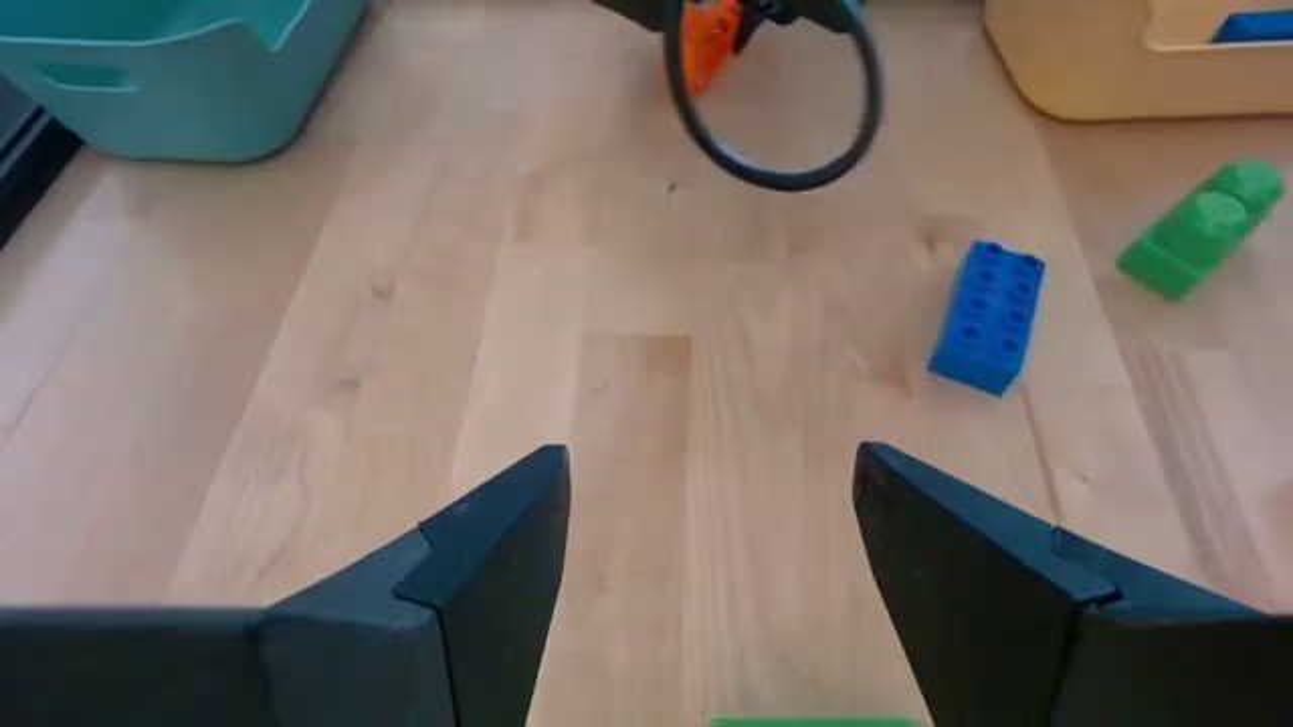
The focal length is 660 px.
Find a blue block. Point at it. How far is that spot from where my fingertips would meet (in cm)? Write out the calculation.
Where the fingertips would meet: pixel (712, 484), depth: about 11.0 cm
Blue block: pixel (984, 336), depth: about 26.4 cm
Ahead = object depth - fingertip depth = 26.4 - 11.0 = 15.4 cm
Right of the fingertips: about 12.5 cm
Down from the fingertips: about -3.3 cm
Distance = sqrt(ahead^2 + right^2 + down^2) = sqrt(15.4^2 + 12.5^2 + (-3.3)^2) = 20.1 cm
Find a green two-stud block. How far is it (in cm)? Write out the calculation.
Location: (1182, 249)
Edges: (1182, 200), (1229, 256)
Apparent size = sqrt((1229 - 1182)^2 + (256 - 200)^2) = 73 px
True size: about 3.0 cm
Distance from the camera = focal length * true size / apparent size = 660 * 3.0 / 73 = 27.1 cm
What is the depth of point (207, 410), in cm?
27.3
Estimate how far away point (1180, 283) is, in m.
0.286
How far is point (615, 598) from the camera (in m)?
0.231
